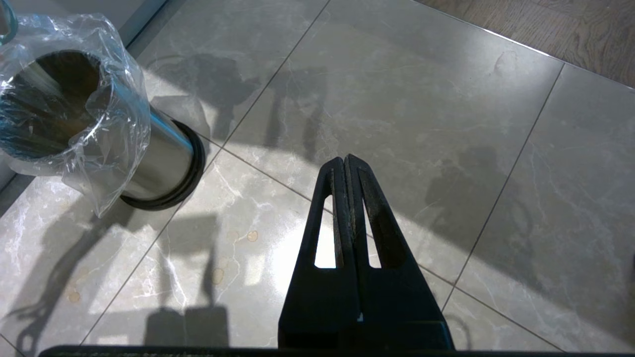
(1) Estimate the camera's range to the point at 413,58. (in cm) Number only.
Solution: 77.0
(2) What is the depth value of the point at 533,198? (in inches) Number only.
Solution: 25.8
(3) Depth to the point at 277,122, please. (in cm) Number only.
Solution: 75.4
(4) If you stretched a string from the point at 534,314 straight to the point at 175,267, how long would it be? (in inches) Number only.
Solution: 28.4
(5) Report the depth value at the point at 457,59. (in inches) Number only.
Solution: 29.8
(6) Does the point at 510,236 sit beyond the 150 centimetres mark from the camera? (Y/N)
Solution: N
